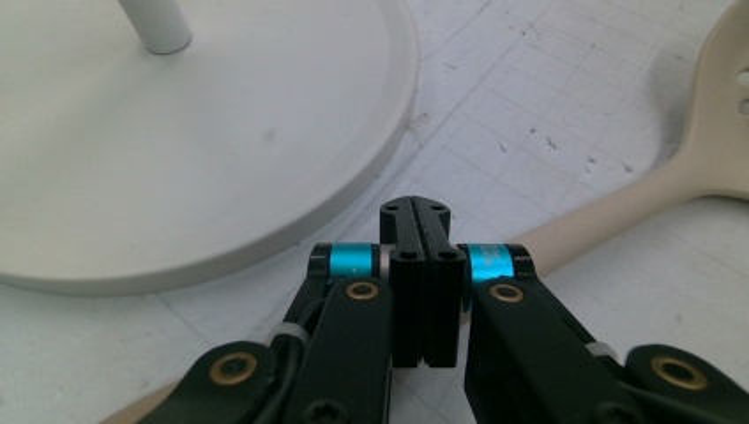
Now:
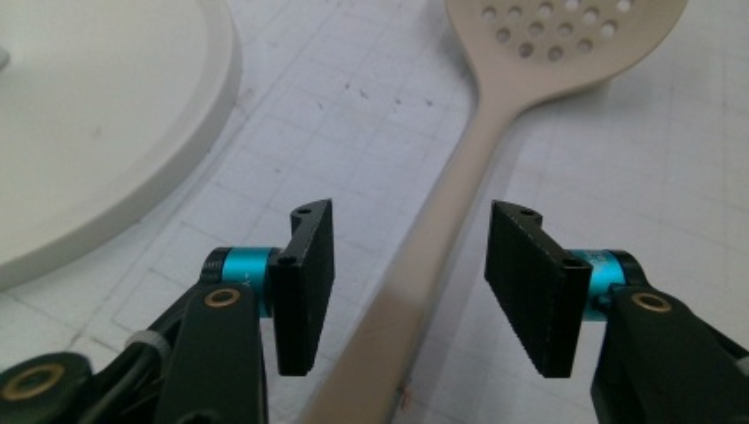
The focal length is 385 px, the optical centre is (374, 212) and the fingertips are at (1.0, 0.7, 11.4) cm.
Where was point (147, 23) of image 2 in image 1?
[328, 22]
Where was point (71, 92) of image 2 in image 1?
[247, 85]
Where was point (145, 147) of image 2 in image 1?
[320, 162]
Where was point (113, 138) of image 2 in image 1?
[287, 145]
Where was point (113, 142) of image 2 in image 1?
[287, 150]
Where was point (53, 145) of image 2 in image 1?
[225, 142]
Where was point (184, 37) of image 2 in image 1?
[365, 44]
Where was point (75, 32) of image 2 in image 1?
[256, 20]
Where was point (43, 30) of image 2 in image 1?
[226, 14]
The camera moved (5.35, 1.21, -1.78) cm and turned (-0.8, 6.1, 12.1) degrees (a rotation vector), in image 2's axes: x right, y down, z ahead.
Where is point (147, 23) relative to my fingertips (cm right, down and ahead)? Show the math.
In image 1: (328, 22)
Lens distortion: small
Without the rotation = (328, 22) rotated by (0.8, -6.1, -12.1) degrees = (245, 29)
Disparity in x = 245 - 147 = 98 px
Pixels from centre = 245 - 374 = -129 px
Depth = (focal length * move right - pixels from centre * move ahead) / disparity = (385 * 5.35 - (-129) * (-1.78)) / 98 = (2059.75 - 229.62) / 98 = 1830.13 / 98 = 18.7 cm
Right of the camera: about -11.2 cm
Down from the camera: about -9.3 cm
Offset = (right, down, depth) - fingertips = (-11.2, -9.3, 18.7) - (1.0, 0.7, 11.4) = (-12.2, -10.0, 7.3) cm
Would closing now pinch that exact spot? no
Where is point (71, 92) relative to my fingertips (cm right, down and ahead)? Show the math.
In image 1: (247, 85)
Lens distortion: small
Without the rotation = (247, 85) rotated by (0.8, -6.1, -12.1) degrees = (173, 108)
Disparity in x = 173 - 71 = 102 px
Pixels from centre = 173 - 374 = -201 px
Depth = (focal length * move right - pixels from centre * move ahead) / disparity = (385 * 5.35 - (-201) * (-1.78)) / 102 = (2059.75 - 357.78) / 102 = 1701.97 / 102 = 16.7 cm
Right of the camera: about -13.3 cm
Down from the camera: about -5.2 cm
Offset = (right, down, depth) - fingertips = (-13.3, -5.2, 16.7) - (1.0, 0.7, 11.4) = (-14.3, -5.9, 5.3) cm
Would closing now pinch that exact spot? no
